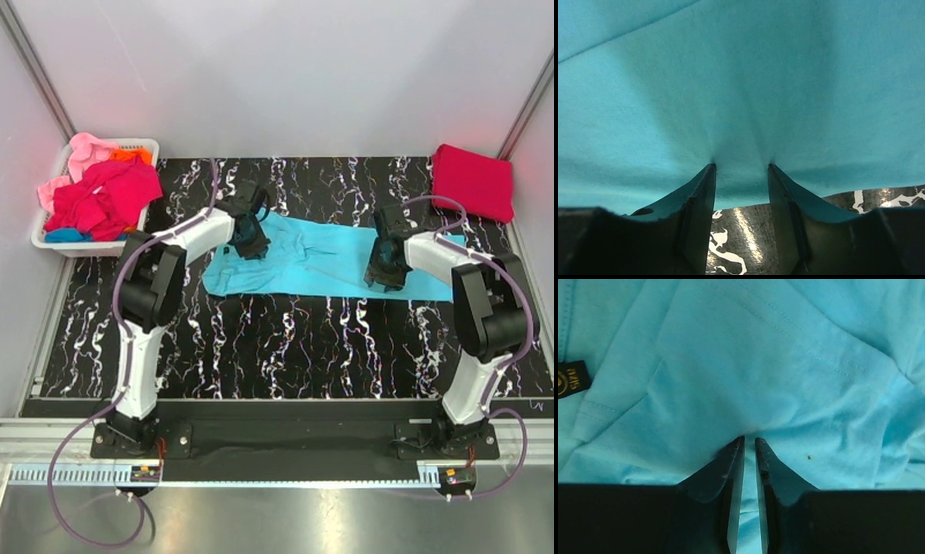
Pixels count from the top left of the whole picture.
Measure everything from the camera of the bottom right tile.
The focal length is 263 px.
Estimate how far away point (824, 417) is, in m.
0.157
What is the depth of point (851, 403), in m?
0.158
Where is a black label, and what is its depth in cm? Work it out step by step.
Pixel: (567, 379)
Opposite edges: (568, 362), (570, 395)
Apparent size = sqrt((570 - 568)^2 + (395 - 362)^2) = 33 px
Physical size: about 1.5 cm
Depth = focal length * physical size / apparent size = 263 * 1.5 / 33 = 12.0 cm
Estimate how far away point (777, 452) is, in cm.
15.8
